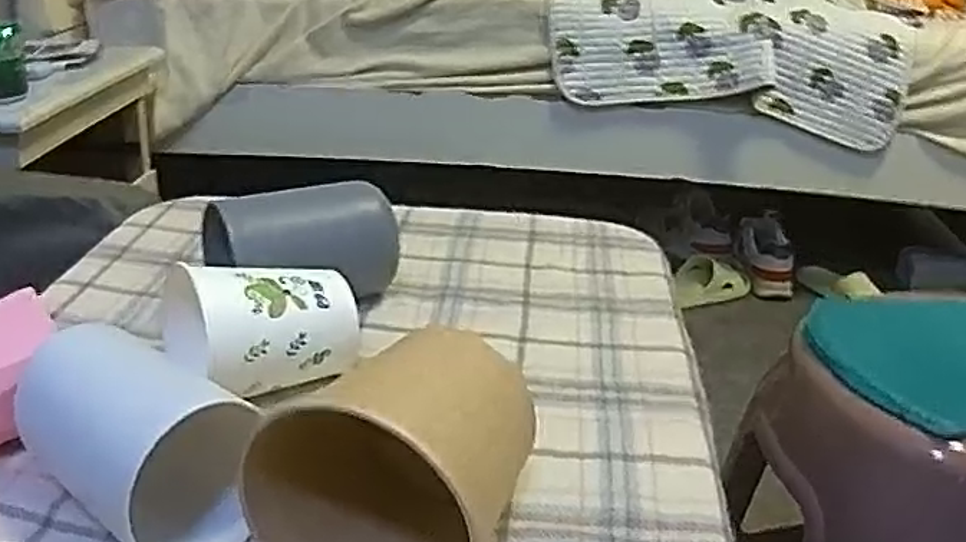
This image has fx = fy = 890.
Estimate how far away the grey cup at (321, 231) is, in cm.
50.1
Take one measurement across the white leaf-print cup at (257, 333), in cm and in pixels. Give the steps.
Real size: about 10.1 cm
Edge pixels: (161, 331), (361, 337)
Apparent size = sqrt((361 - 161)^2 + (337 - 331)^2) = 200 px
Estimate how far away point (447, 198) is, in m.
1.68
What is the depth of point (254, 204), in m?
0.48
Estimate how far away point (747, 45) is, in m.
1.43
